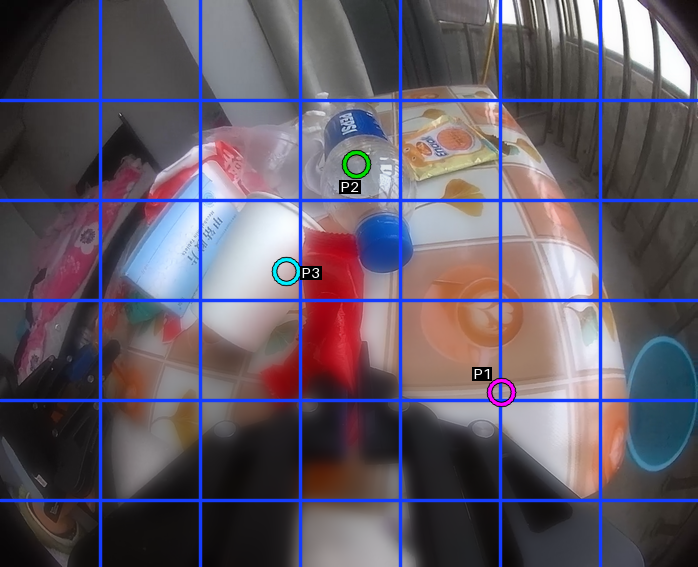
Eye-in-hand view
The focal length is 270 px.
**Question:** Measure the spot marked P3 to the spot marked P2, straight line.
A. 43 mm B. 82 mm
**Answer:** B.

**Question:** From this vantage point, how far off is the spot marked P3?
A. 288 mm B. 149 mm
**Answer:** B.

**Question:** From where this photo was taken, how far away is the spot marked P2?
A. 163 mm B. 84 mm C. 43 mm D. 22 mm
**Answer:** A.

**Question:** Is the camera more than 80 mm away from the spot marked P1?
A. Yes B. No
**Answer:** A.

